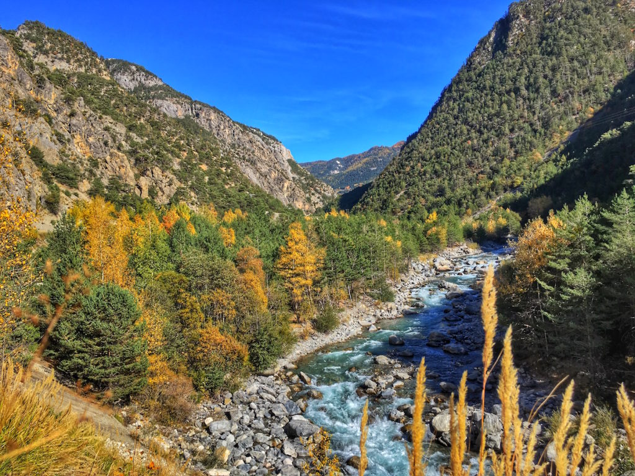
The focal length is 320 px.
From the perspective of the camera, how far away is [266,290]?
3153 cm

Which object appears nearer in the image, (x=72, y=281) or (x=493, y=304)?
(x=493, y=304)

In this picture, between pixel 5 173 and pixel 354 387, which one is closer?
pixel 5 173

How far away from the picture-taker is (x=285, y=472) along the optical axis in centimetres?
1407

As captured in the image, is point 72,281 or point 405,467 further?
point 72,281

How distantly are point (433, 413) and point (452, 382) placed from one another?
396 centimetres

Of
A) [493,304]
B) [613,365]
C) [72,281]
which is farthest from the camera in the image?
[72,281]

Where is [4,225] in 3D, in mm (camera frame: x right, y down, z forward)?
(-6751, -274, 6801)

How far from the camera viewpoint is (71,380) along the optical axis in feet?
55.0

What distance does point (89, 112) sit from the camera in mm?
73438

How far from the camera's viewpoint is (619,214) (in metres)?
17.5

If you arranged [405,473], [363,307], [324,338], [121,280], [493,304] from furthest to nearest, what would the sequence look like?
[363,307], [324,338], [121,280], [405,473], [493,304]

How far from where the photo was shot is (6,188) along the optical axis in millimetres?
7070

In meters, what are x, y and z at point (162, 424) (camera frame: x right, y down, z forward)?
(-8.37, 10.09, 17.09)

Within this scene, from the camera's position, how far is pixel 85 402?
13828mm

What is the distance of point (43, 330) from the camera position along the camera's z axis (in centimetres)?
1884

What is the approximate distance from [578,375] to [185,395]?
21.8 metres

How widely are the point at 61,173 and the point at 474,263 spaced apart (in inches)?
2973

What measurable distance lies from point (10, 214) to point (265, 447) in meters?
15.0

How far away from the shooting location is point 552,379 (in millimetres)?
18594

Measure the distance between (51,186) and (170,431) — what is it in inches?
1875

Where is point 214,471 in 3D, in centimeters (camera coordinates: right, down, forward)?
(-441, 1003, 1356)

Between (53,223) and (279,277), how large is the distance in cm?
2109
